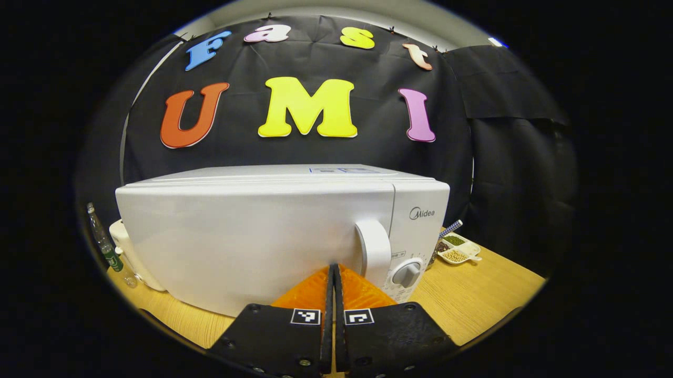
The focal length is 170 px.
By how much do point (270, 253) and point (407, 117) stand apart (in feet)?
2.35

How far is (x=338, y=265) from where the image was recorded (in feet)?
0.41

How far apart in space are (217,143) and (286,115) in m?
0.26

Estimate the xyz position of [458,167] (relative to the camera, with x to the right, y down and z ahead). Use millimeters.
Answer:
(610, -132, 659)

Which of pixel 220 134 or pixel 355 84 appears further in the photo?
pixel 355 84

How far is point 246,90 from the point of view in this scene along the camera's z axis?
0.43 m

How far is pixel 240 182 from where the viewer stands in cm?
11.1

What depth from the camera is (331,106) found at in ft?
1.74

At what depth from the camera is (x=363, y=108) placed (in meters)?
0.56

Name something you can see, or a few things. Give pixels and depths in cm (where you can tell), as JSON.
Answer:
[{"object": "bottle", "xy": [105, 247]}, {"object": "microwave oven", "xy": [284, 231], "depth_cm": 11.4}, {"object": "door handle", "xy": [374, 250], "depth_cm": 10.9}, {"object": "control dial", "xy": [407, 272], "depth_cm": 14.0}]

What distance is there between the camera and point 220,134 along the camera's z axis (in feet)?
1.43

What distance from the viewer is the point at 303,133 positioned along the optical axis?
519mm

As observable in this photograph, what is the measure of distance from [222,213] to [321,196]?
0.246 feet

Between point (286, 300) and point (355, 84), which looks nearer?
point (286, 300)

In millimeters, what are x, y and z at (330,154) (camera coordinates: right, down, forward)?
(-14, -143, 557)

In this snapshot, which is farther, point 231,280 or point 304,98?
point 304,98

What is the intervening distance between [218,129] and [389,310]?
2.078 ft

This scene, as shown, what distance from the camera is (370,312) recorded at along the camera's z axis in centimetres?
6.2
